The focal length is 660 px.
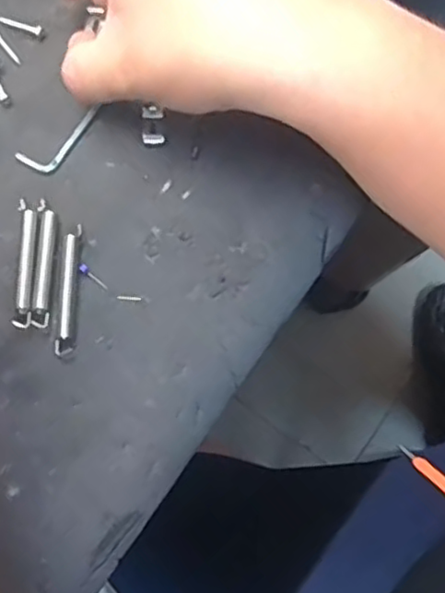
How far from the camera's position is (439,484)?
0.492 metres

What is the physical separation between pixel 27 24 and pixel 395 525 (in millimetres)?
405

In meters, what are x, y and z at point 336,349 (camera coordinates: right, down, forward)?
(0.179, 0.089, 1.081)

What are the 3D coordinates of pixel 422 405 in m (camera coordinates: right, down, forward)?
(0.314, 0.176, 1.079)

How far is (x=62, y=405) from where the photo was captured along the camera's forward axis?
0.297m

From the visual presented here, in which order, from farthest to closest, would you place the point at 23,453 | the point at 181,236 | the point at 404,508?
the point at 404,508, the point at 181,236, the point at 23,453

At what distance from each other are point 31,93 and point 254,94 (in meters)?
0.126

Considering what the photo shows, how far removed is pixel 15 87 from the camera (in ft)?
1.115

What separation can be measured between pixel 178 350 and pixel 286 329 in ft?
2.520

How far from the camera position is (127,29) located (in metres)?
0.284

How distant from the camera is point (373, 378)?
108.4 cm

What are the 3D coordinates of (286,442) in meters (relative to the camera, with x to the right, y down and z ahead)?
(0.097, 0.227, 1.025)

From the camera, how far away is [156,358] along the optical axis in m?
0.309

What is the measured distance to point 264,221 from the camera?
0.336 metres

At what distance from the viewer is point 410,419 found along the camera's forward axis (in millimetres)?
1080

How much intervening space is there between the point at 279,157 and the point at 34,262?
13.2 centimetres

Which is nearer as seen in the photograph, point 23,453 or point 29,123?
point 23,453

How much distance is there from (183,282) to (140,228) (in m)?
0.035

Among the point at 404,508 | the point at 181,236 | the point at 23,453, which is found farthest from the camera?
the point at 404,508

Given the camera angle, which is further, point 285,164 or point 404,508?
point 404,508

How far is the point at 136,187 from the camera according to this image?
33.2 cm

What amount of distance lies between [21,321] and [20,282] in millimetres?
18
